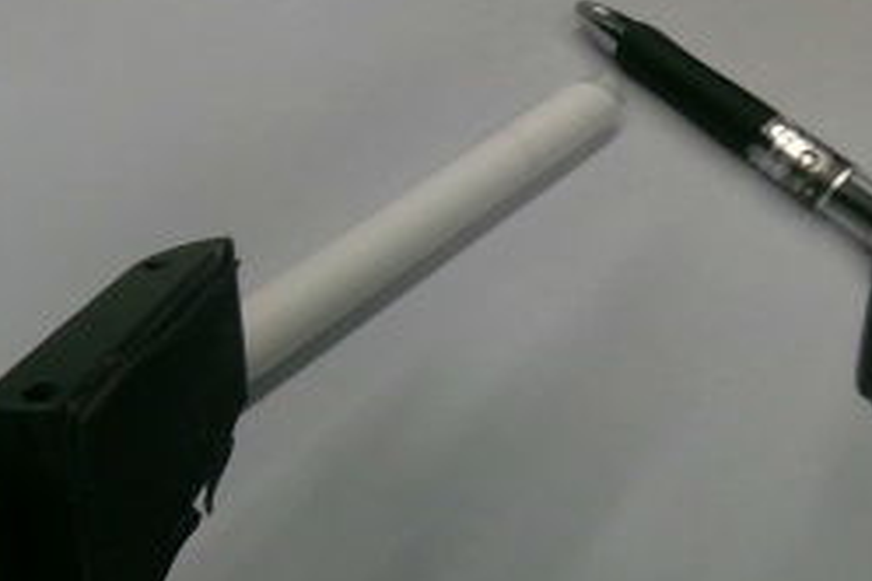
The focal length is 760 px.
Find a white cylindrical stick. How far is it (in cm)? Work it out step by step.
Location: (299, 306)
Edges: (403, 195), (440, 246)
Apparent size = √((440 − 403)² + (246 − 195)²) = 63 px
Actual size ≈ 1.2 cm
Distance = focal length × actual size ÷ apparent size = 760 × 1.2 ÷ 63 = 14.5 cm
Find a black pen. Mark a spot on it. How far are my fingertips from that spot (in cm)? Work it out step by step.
Where the fingertips would meet: pixel (538, 278), depth ≈ 11.4 cm
Black pen: pixel (789, 155), depth ≈ 15.6 cm
Ahead = object depth − fingertip depth = 15.6 − 11.4 = 4.2 cm
Right of the fingertips ≈ 5.5 cm
Down from the fingertips ≈ -2.2 cm
Straight-line distance = √(ahead² + right² + down²) = √(4.2² + 5.5² + (-2.2)²) = 7.3 cm
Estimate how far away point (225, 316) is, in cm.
8.6
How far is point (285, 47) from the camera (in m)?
0.18
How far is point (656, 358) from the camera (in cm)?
14.0
